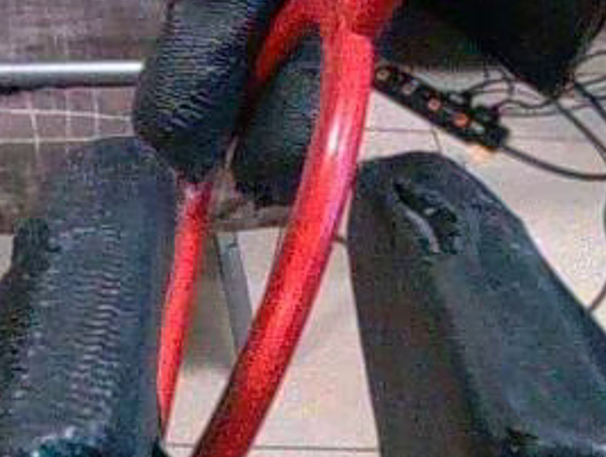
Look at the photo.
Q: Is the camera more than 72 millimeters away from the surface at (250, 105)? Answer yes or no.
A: yes
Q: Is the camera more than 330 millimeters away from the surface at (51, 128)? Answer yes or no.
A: yes
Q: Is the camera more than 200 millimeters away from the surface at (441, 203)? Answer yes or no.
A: no
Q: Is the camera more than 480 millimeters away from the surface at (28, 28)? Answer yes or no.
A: yes
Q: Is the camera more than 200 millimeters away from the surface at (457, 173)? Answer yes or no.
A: no
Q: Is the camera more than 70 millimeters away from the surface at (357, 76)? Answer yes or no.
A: yes
